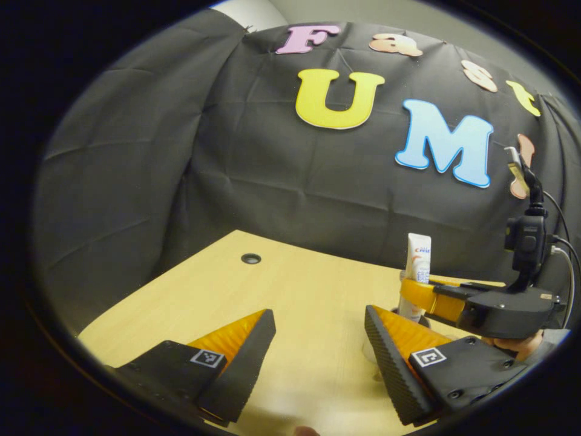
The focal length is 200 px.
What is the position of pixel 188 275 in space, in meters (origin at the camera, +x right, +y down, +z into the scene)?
(-0.253, 0.154, 0.403)

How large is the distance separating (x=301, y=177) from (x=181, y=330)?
0.671 meters

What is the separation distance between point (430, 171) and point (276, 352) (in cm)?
76.6

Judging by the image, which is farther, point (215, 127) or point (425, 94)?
point (215, 127)

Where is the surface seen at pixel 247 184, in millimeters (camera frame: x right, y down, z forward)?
(-181, -158, 779)

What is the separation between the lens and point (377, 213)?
0.655 meters

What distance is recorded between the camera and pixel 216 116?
0.757 metres

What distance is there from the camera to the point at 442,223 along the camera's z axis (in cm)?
56.3

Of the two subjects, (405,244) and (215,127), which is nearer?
(405,244)

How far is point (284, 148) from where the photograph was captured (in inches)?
28.32

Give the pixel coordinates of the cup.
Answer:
(370, 352)

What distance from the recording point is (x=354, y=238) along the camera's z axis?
701mm

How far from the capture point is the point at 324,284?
44.7cm

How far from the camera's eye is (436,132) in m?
0.506

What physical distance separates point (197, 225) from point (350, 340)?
0.862 metres

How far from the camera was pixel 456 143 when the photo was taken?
0.476m

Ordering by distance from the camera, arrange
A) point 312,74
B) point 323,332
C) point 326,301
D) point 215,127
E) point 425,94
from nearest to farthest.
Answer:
point 323,332 < point 326,301 < point 425,94 < point 312,74 < point 215,127

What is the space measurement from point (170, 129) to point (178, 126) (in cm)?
4.7
